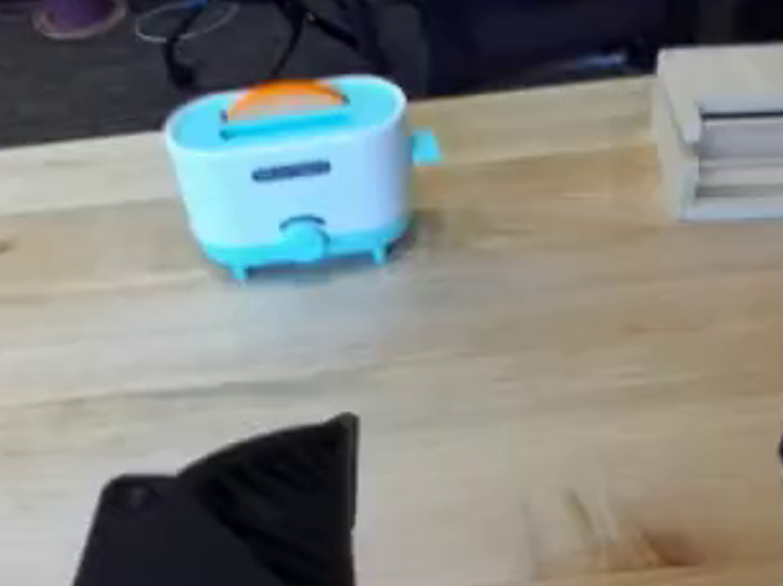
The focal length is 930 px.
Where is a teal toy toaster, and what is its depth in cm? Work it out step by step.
Location: (295, 149)
Edges: (294, 83), (314, 261)
Apparent size = sqrt((314 - 294)^2 + (261 - 83)^2) = 179 px
Actual size ≈ 10.5 cm
Distance from the camera = focal length * actual size / apparent size = 930 * 10.5 / 179 = 54.6 cm
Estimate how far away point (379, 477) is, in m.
0.445
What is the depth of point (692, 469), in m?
0.425
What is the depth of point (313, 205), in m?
0.544
